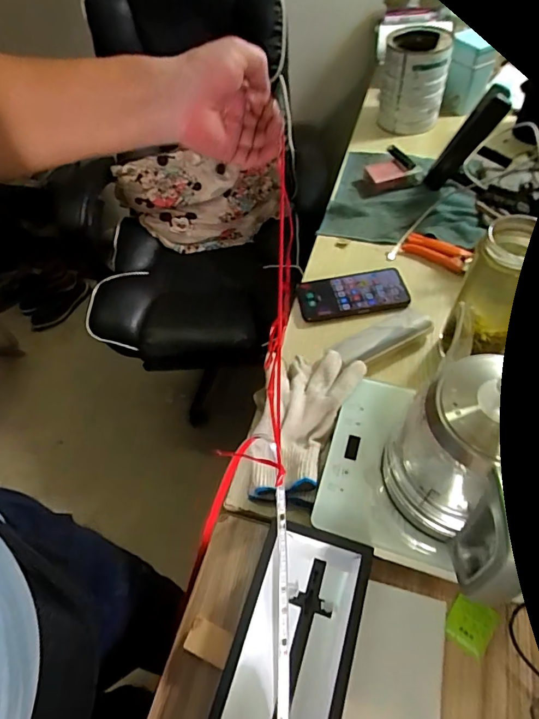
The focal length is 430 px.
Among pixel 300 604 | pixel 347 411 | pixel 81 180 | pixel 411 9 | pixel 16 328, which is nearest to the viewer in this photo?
pixel 300 604

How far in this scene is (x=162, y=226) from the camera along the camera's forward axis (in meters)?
1.160

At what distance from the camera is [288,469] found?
0.488 metres

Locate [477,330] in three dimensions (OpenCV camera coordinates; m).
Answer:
(0.252, -0.035, 0.524)

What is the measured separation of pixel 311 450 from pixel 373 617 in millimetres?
173

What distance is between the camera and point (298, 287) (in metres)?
0.668

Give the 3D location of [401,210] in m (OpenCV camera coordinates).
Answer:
(0.236, -0.266, 0.774)

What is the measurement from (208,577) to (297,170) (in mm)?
1014

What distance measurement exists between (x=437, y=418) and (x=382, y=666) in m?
0.238

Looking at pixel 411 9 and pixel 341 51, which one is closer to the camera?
pixel 411 9

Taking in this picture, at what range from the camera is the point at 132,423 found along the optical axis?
1449mm

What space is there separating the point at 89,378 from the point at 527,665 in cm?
148.8

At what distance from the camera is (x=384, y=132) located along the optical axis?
958mm

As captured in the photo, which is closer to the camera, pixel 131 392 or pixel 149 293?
pixel 149 293

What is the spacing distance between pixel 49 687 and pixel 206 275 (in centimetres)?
94.3

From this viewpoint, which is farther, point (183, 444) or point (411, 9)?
point (183, 444)

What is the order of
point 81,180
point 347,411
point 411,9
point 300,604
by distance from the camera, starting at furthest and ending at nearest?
point 81,180
point 411,9
point 347,411
point 300,604

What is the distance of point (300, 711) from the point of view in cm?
39.5

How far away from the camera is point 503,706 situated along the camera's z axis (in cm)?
39.1

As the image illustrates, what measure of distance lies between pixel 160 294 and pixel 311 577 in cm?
82.0

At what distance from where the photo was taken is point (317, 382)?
532mm

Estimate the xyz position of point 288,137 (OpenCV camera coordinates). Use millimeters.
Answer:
(49, -557, 1087)

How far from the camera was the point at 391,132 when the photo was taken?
0.938 m
